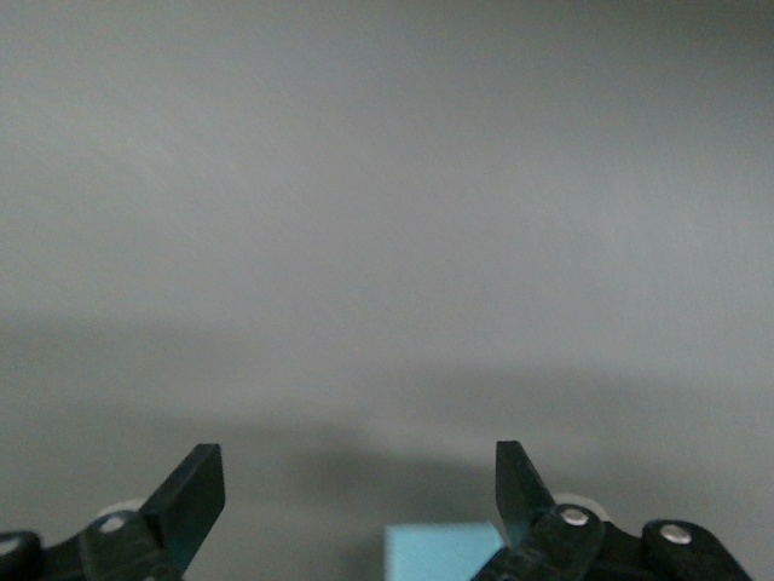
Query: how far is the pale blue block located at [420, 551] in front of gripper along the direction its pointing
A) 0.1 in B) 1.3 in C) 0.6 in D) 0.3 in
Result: B)
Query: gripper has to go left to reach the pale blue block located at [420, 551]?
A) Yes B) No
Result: B)
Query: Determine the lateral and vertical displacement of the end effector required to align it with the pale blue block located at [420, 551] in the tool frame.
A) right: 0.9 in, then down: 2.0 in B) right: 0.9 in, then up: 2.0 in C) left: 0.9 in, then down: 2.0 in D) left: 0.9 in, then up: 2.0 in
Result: A)
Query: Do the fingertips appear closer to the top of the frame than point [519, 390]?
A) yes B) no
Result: B)
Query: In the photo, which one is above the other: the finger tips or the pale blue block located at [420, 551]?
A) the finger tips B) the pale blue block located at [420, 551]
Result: A)
